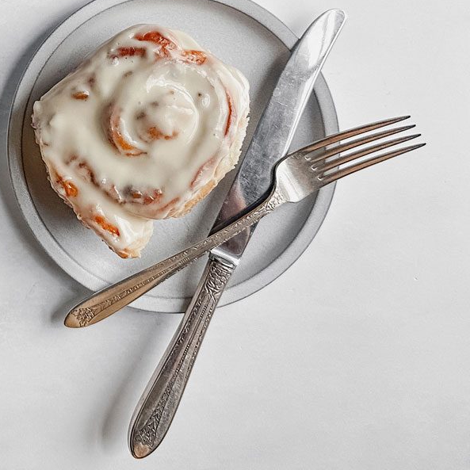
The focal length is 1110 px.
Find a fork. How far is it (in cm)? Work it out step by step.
Location: (284, 189)
Opposite edges: (67, 323), (406, 116)
Size in the image = sqrt((406 - 67)**2 + (323 - 116)**2) = 397 px
True size ~ 18.7 cm
Depth = focal length * true size / size in the image = 1110 * 18.7 / 397 = 52.3 cm
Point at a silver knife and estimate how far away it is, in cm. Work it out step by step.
Location: (231, 250)
Opposite edges: (136, 455), (330, 10)
Size in the image = sqrt((330 - 136)**2 + (455 - 10)**2) = 485 px
True size ~ 23.1 cm
Depth = focal length * true size / size in the image = 1110 * 23.1 / 485 = 52.9 cm
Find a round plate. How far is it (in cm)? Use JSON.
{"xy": [173, 235], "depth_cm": 54.0}
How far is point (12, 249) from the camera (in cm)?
53.5
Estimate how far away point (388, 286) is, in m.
0.564
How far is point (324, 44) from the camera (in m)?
0.536
